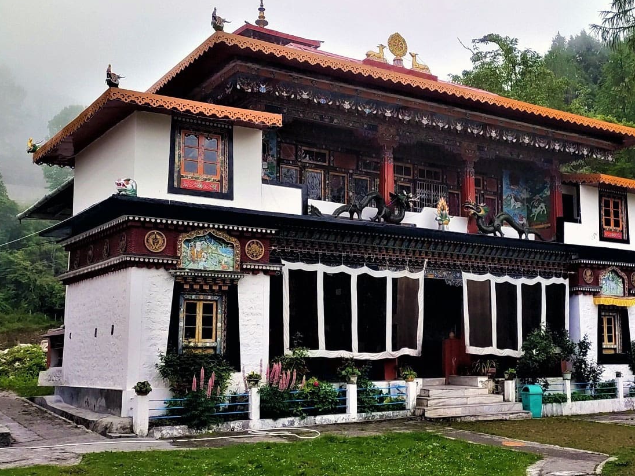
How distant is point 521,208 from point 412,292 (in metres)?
5.46

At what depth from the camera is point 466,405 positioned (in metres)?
15.9

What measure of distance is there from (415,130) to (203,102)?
520 cm

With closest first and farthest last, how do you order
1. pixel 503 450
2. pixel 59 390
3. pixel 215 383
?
1. pixel 503 450
2. pixel 215 383
3. pixel 59 390

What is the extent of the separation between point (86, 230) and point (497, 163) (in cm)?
1103

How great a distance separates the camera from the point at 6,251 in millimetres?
54031

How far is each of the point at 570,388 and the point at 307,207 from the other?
7.71 m

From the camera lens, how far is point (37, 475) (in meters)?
8.71

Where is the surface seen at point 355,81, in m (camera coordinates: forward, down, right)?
(16.14, -3.45, 0.84)

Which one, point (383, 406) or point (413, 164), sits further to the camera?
point (413, 164)

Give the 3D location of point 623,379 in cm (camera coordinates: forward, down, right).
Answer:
(1939, 379, 819)

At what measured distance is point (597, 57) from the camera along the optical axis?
63596 mm

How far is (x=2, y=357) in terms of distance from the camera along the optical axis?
1154 inches

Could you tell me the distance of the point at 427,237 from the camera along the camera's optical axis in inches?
672

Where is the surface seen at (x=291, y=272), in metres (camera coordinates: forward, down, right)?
(15.57, 0.73, -0.56)

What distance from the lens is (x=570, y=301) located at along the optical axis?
19.5 m

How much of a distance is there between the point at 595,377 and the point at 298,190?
916 cm

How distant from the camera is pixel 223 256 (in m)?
14.3

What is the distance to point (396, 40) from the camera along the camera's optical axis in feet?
63.8

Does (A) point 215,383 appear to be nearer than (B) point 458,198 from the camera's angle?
Yes

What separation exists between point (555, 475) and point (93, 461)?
598 centimetres

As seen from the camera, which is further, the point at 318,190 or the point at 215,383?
the point at 318,190

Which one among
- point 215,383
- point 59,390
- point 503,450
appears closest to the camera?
point 503,450
